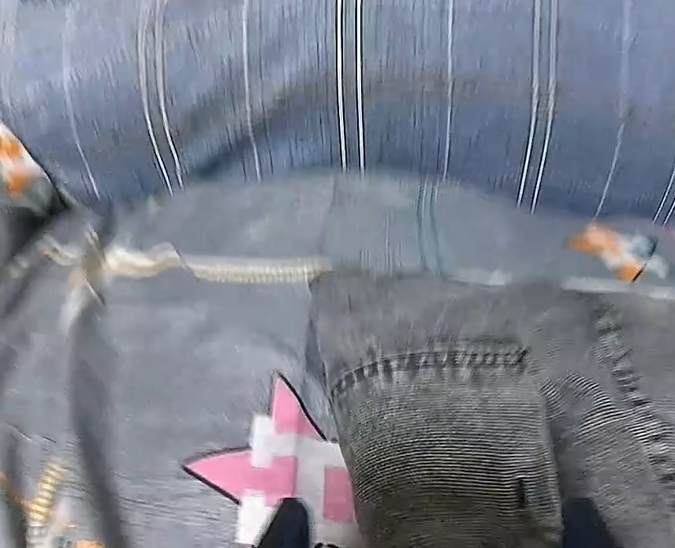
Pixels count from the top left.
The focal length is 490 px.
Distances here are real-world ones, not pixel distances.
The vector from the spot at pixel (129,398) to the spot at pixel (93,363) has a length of 35 millimeters.
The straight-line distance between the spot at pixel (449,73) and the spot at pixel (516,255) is 143 millimeters.
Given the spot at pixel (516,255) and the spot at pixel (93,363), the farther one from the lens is the spot at pixel (516,255).
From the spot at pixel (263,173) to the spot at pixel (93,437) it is 229 millimeters.
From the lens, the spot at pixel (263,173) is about 364 millimeters away.
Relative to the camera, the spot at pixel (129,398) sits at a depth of 211 millimeters.
